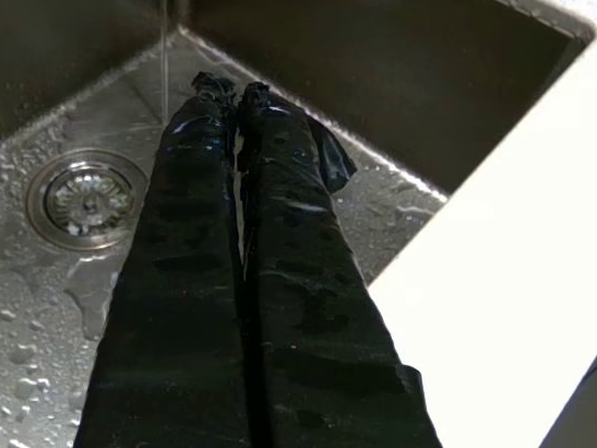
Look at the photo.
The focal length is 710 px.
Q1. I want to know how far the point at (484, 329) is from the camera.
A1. Approx. 37.3 cm.

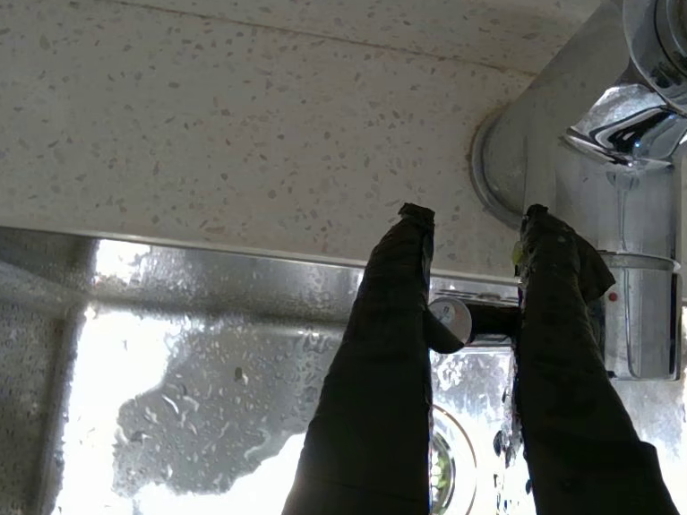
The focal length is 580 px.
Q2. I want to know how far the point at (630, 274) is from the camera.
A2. Approx. 15.2 cm.

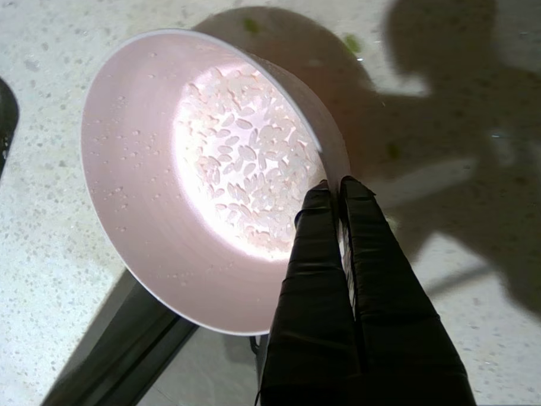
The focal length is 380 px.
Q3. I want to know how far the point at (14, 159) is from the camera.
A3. Approx. 26.1 cm.

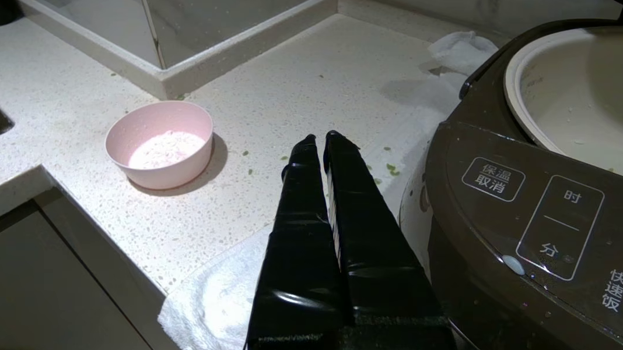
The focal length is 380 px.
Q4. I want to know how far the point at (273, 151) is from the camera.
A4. Approx. 46.3 cm.

